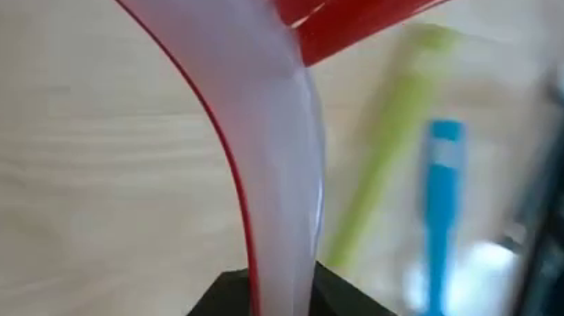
- depth reading for the surface at (483, 80): 37.8 centimetres
- camera depth of the surface at (520, 51): 43.0 centimetres
- the surface at (302, 35) depth estimate: 7.6 centimetres
- far object the surface at (8, 163) vs the surface at (191, 3): the surface at (8, 163)
- the surface at (191, 54) camera distance: 6.9 centimetres
- the surface at (107, 253) z distance from camera: 14.3 centimetres
